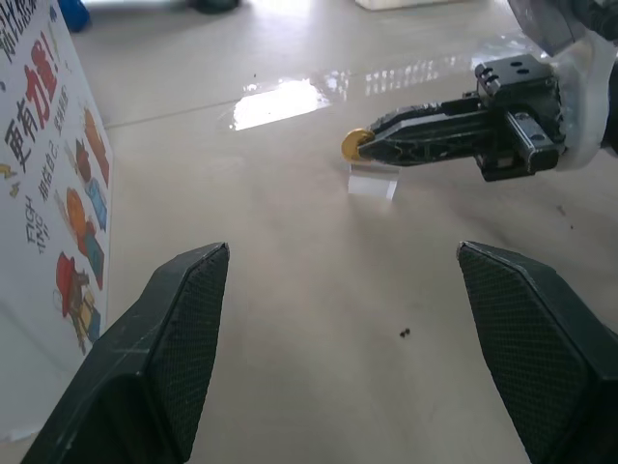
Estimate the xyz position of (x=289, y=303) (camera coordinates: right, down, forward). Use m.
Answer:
(-0.009, 0.031, 0.175)

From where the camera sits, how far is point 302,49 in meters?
0.384

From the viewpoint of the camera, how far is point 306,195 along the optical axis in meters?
0.231

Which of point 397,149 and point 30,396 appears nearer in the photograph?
point 30,396

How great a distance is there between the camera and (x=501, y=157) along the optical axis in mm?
192

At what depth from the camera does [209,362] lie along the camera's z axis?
0.082m

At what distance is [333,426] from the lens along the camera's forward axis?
136mm

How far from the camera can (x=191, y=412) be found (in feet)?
0.231

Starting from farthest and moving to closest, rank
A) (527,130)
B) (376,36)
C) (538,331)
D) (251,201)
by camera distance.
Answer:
(376,36)
(251,201)
(527,130)
(538,331)

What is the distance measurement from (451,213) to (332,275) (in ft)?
0.267

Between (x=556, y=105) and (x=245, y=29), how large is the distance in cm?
34.8

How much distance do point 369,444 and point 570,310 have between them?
92 mm

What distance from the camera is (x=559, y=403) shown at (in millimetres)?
62

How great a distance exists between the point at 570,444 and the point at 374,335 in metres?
0.103

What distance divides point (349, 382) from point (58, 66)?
7.65 inches

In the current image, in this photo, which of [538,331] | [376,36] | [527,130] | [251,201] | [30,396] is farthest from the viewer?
[376,36]

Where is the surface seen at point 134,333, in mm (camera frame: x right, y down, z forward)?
(-28, 16, 62)

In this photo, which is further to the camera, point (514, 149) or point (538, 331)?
point (514, 149)

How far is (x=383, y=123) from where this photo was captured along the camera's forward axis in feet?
0.696

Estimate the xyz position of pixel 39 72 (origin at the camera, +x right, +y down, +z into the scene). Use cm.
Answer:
(-11.0, -6.6, 15.4)

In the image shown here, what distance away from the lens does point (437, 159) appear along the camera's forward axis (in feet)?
0.663

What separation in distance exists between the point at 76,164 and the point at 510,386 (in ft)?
0.632

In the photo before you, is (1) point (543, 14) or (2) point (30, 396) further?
(1) point (543, 14)
